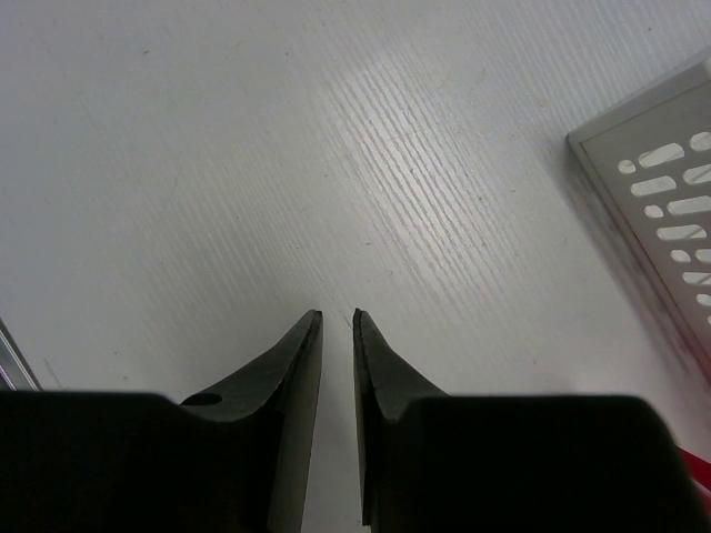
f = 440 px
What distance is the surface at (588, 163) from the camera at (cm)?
~22 centimetres
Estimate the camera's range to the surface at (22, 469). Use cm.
~3 centimetres
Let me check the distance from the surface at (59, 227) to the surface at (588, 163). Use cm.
~27 centimetres
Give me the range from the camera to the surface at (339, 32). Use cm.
~22 centimetres
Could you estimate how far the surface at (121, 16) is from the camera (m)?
~0.22 metres
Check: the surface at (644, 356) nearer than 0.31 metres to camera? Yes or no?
yes
